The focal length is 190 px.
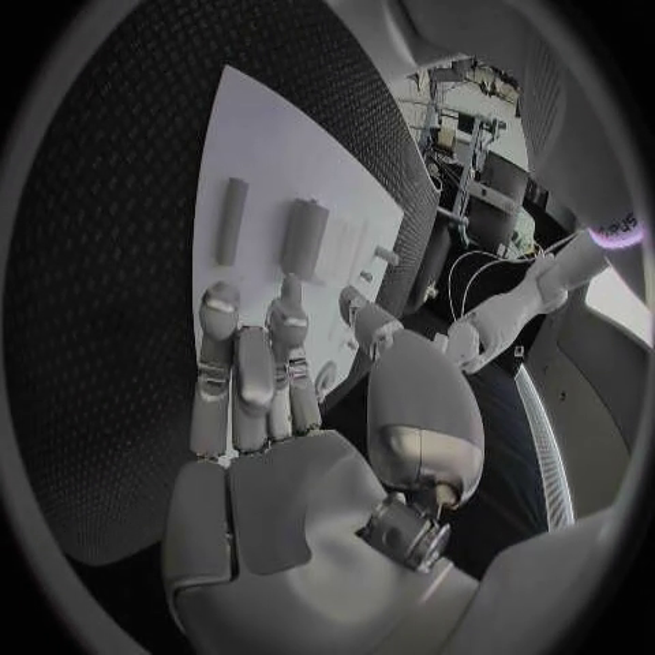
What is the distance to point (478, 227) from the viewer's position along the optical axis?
0.893 meters

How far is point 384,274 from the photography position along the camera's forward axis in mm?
411

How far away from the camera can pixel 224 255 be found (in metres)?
0.116

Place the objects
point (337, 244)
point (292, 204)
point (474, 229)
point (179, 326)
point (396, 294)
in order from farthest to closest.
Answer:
point (474, 229), point (396, 294), point (337, 244), point (292, 204), point (179, 326)

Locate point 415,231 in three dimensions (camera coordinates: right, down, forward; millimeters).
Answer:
(273, -227, 474)

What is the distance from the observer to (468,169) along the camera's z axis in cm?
77.5

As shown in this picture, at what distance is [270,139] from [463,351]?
0.470 metres

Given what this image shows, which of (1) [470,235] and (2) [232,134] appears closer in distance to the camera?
(2) [232,134]

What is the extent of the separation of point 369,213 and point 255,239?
18.5cm

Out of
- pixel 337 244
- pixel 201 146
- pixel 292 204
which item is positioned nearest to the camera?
pixel 201 146

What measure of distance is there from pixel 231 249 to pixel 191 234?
0.033m

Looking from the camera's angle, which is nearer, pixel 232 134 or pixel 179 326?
pixel 232 134

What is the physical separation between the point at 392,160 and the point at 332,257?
0.602ft

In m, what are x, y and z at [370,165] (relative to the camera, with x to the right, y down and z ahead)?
(0.067, -0.182, 0.215)

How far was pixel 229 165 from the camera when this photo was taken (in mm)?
102

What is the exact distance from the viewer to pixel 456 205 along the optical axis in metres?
0.907

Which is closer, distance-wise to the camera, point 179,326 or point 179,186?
point 179,186

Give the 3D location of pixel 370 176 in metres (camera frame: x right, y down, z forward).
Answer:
(0.068, -0.172, 0.223)

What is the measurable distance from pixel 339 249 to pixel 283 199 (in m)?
0.106

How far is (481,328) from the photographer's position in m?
0.364

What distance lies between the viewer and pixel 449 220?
1093 mm

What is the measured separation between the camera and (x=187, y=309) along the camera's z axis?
4.96 inches

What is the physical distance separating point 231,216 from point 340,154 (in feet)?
0.455
